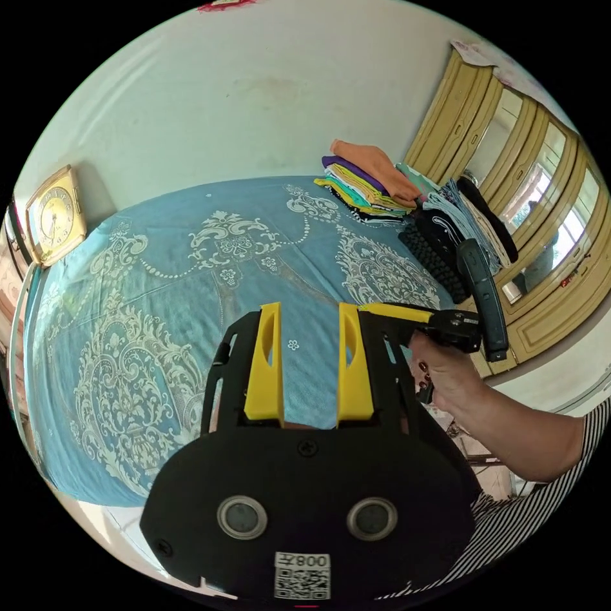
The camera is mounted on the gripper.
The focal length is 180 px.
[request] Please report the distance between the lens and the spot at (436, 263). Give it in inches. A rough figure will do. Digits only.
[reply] 27
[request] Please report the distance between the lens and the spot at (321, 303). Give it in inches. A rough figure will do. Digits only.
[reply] 20
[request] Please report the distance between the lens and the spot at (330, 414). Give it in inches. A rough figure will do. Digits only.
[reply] 14
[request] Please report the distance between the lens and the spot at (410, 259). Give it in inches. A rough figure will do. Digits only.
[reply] 30
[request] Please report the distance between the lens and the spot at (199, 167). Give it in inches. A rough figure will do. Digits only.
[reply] 27
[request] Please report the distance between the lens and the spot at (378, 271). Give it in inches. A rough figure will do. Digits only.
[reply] 25
